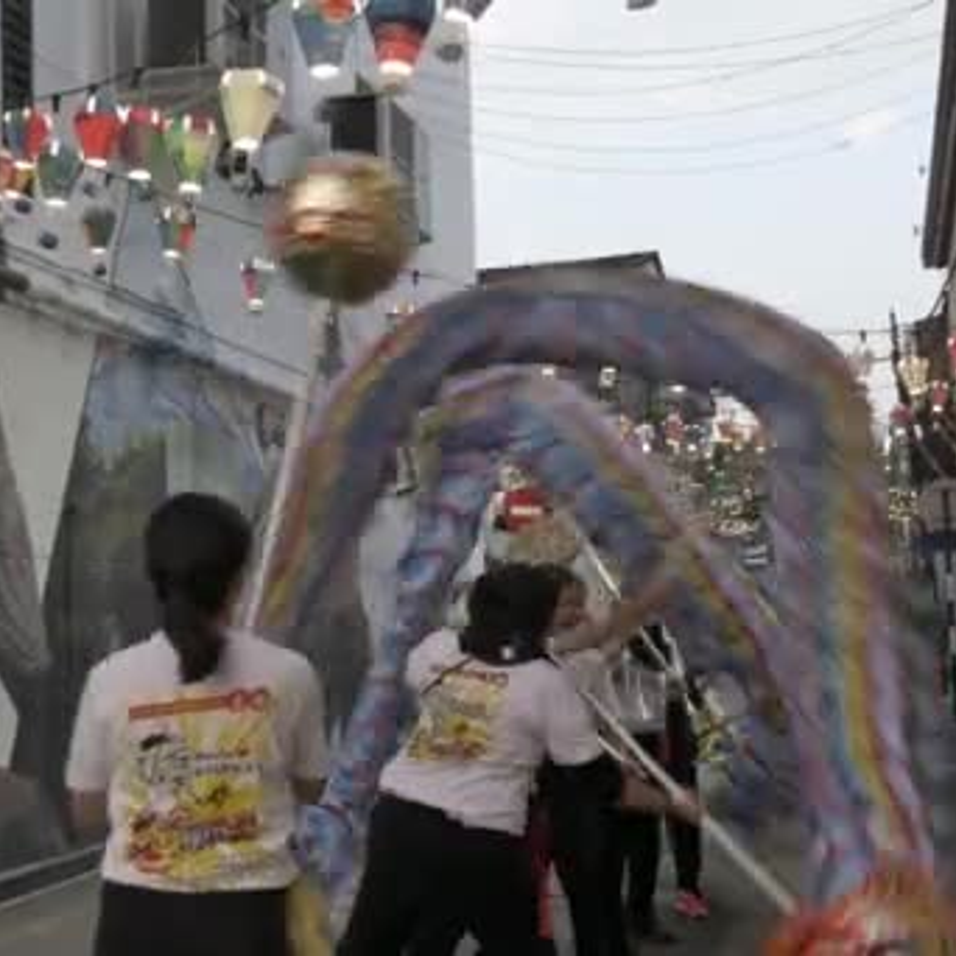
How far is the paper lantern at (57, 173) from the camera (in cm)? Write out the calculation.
Opposite edges: (59, 139), (59, 208)
Physical span: about 38.6 cm
Span in the image = 208 - 139 = 69 px
Focal length: about 1640 px
Depth = focal length * physical span / span in the image = 1640 * 38.6 / 69 = 917.4 cm
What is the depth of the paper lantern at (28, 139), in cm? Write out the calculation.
Opposite edges: (33, 105), (33, 165)
Physical span: about 32.2 cm
Span in the image = 165 - 105 = 60 px
Depth = focal length * physical span / span in the image = 1640 * 32.2 / 60 = 880.1 cm
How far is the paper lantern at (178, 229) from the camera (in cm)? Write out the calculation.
Opposite edges: (178, 204), (178, 261)
Physical span: about 35.9 cm
Span in the image = 261 - 204 = 57 px
Depth = focal length * physical span / span in the image = 1640 * 35.9 / 57 = 1032.9 cm
